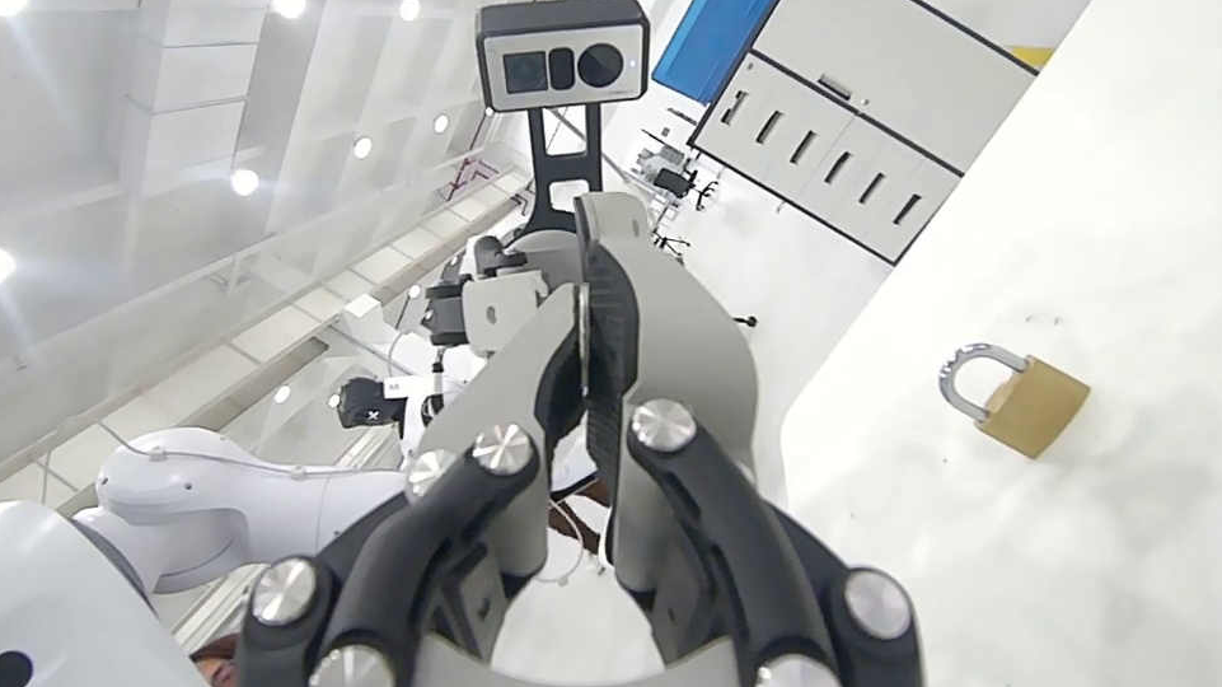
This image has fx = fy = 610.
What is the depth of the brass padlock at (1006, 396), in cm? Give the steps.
Real size: about 4.2 cm
Edge pixels: (986, 433), (1029, 356)
Size in pixels = sqrt((1029 - 986)^2 + (433 - 356)^2) = 88 px
Distance from the camera = focal length * real size / size in pixels = 610 * 4.2 / 88 = 29.1 cm
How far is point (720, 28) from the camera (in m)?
2.094
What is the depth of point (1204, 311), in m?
0.237
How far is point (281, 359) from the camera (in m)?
4.802
